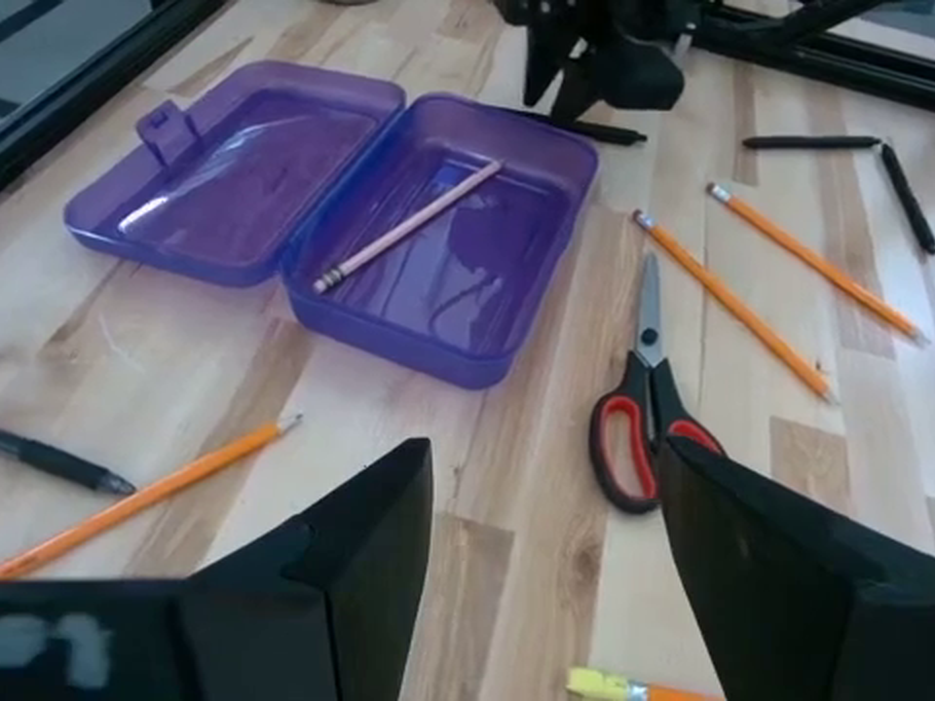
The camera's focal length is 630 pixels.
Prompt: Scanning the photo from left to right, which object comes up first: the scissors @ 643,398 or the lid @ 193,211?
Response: the lid

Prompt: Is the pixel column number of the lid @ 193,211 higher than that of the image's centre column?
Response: no

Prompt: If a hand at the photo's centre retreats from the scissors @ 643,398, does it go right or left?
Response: left

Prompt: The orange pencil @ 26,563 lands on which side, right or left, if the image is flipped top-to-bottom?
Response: left

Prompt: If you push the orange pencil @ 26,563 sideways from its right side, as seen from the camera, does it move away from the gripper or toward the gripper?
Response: away from the gripper

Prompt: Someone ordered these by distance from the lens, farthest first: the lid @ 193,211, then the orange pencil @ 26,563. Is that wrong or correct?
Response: correct

